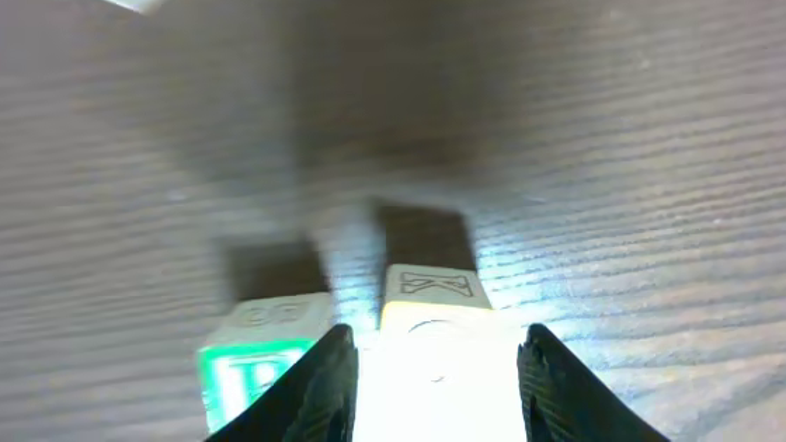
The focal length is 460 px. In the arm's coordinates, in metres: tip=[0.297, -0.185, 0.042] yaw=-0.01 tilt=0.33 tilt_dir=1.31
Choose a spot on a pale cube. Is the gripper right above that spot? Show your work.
Pale cube: at (431, 298)
Where the gripper would land: (423, 311)
Gap right in the picture ≈ 0.002 m
Gap up in the picture ≈ 0.001 m
Picture right, in the arm's axes = (cos(yaw), sin(yaw)) = (cos(-0.01), sin(-0.01)) = (1.000, -0.010)
Picture up, in the arm's axes = (-sin(yaw), cos(yaw)) = (0.010, 1.000)
Move = gap right × picture right + gap up × picture up = 0.002 × (1.000, -0.010) + 0.001 × (0.010, 1.000) = (0.002, 0.001) m
Target = tip + move = (0.297, -0.185) + (0.002, 0.001) = (0.299, -0.184) m
Distance to move = √(0.002² + 0.001²) = 0.002 m
Lined up (within 0.02 m)? 0.002 < 0.02, so yes
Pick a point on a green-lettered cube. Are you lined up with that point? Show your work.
Green-lettered cube: at (256, 366)
Where the gripper would land: (423, 311)
Gap right in the picture ≈ -0.044 m
Gap up in the picture ≈ -0.015 m
Picture right, in the arm's axes = (cos(yaw), sin(yaw)) = (cos(-0.01), sin(-0.01)) = (1.000, -0.010)
Picture up, in the arm's axes = (-sin(yaw), cos(yaw)) = (0.010, 1.000)
Move = gap right × picture right + gap up × picture up = -0.044 × (1.000, -0.010) + (-0.015) × (0.010, 1.000) = (-0.044, -0.015) m
Target = tip + move = (0.297, -0.185) + (-0.044, -0.015) = (0.253, -0.200) m
Distance to move = √((-0.044)² + (-0.015)²) = 0.046 m
Lined up (within 0.02 m)? 0.046 ≥ 0.02, so no
